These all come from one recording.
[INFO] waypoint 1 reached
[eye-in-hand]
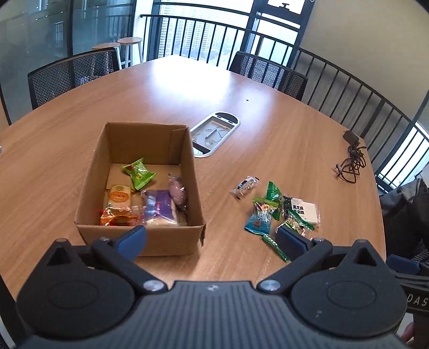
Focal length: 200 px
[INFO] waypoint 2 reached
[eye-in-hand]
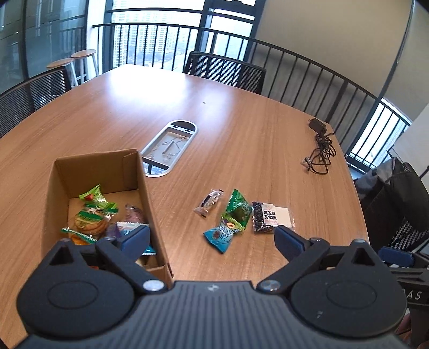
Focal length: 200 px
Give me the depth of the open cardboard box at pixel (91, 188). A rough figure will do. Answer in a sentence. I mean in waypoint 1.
The depth at the open cardboard box at pixel (91, 188) is 24 cm.
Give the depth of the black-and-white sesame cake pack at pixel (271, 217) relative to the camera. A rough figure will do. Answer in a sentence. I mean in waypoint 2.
Seen from the camera, the black-and-white sesame cake pack at pixel (271, 217) lies at a depth of 37 cm.
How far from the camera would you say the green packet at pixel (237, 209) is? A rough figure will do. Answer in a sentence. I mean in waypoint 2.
From the look of it, the green packet at pixel (237, 209) is 35 cm from the camera.
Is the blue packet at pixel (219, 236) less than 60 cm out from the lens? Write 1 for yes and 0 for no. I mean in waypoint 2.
1
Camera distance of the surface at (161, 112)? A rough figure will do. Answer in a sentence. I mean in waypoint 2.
The distance between the lens and the surface at (161, 112) is 60 cm.
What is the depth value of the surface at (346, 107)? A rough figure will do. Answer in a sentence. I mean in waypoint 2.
From the look of it, the surface at (346, 107) is 139 cm from the camera.
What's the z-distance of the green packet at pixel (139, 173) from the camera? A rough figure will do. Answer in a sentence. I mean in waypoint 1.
The range from the camera to the green packet at pixel (139, 173) is 34 cm.
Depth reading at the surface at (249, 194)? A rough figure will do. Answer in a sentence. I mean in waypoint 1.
The estimated depth of the surface at (249, 194) from the camera is 40 cm.
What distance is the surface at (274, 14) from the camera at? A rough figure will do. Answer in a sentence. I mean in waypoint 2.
Looking through the camera, the surface at (274, 14) is about 118 cm away.
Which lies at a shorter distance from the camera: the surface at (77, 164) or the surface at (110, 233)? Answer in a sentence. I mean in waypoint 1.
In the depth comparison of the surface at (77, 164) and the surface at (110, 233), the closer one is the surface at (110, 233).
